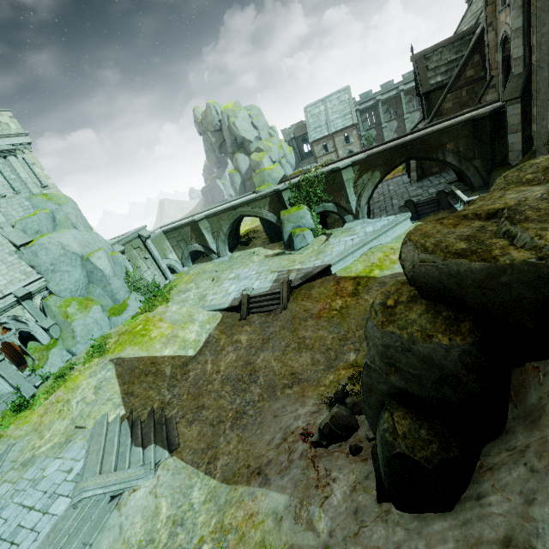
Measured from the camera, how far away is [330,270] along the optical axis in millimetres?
18734

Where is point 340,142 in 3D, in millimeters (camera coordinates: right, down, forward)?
(11789, -23655, 49312)

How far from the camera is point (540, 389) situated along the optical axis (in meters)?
3.25

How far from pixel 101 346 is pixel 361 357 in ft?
54.1

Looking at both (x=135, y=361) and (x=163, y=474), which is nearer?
(x=163, y=474)

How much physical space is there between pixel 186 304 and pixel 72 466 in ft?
37.0

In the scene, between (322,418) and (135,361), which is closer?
(322,418)

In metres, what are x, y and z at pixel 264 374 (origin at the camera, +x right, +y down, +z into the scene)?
(-0.48, 4.86, 13.36)

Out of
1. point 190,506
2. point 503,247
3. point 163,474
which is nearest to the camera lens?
point 503,247

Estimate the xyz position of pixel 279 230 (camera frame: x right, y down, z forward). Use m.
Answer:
(0.46, -4.29, 26.64)

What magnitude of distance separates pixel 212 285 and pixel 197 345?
7499mm

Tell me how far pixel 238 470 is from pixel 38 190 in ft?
75.8

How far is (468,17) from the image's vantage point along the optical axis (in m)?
27.5

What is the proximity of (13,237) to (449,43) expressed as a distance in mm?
36572

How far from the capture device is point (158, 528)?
8508 mm

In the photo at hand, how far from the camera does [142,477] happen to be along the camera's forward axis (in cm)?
1017

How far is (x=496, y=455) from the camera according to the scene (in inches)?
137

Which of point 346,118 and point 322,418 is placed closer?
point 322,418

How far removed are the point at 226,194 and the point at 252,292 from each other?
63224mm

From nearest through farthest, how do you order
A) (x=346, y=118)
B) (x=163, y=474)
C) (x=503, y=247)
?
(x=503, y=247) < (x=163, y=474) < (x=346, y=118)

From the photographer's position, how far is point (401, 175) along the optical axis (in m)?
31.0

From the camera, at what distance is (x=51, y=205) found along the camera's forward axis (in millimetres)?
19938

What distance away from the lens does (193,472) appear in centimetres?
997
